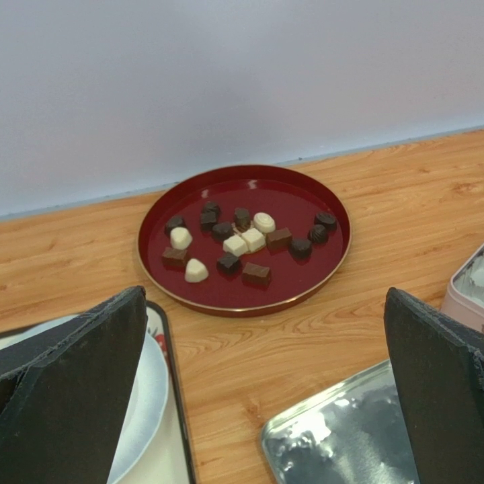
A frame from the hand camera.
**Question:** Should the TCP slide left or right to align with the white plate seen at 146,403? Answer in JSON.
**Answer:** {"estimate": "left"}

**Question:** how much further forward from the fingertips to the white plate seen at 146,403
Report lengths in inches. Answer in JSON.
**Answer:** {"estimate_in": 2.8}

